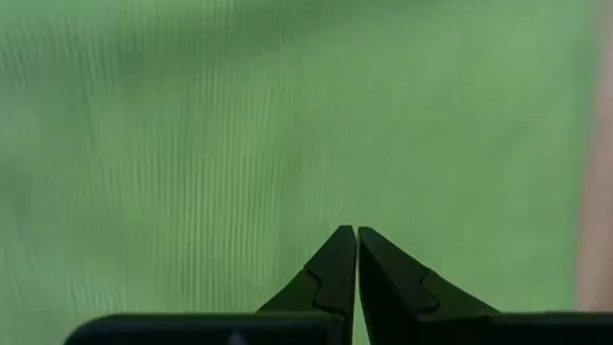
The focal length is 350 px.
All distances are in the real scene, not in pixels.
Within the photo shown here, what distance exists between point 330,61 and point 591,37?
5.21 inches

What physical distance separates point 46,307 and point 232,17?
0.365 ft

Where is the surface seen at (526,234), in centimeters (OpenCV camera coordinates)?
(10.5, 2.9, 15.9)

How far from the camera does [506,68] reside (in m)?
0.15

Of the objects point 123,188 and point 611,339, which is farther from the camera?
point 123,188

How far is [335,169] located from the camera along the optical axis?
5.23 inches

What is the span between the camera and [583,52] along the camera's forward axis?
15.8cm

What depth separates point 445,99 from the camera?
5.59 inches

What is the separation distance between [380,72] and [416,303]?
97mm

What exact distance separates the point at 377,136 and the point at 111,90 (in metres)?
0.09

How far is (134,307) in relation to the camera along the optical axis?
120mm

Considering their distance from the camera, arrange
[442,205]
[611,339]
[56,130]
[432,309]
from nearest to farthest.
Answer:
[611,339] → [432,309] → [56,130] → [442,205]

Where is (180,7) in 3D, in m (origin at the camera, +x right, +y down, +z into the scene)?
(-0.040, -0.053, 0.115)

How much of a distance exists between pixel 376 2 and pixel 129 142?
10.1cm

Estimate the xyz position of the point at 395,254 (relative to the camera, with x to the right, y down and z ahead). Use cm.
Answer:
(2.1, 2.0, 8.2)

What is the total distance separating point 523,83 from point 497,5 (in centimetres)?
3.5

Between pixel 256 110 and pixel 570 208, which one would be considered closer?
pixel 256 110

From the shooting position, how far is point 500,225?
0.15 meters

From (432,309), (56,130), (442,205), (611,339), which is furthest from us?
(442,205)

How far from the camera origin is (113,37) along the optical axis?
0.365 ft

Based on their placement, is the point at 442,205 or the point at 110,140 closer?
the point at 110,140

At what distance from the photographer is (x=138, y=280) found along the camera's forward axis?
0.12 metres

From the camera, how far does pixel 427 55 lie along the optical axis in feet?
0.45
